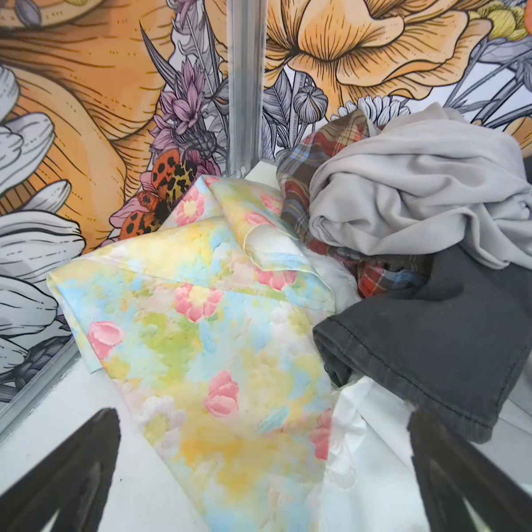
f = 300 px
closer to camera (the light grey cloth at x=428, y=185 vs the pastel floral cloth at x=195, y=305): The light grey cloth
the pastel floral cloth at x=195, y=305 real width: 7 inches
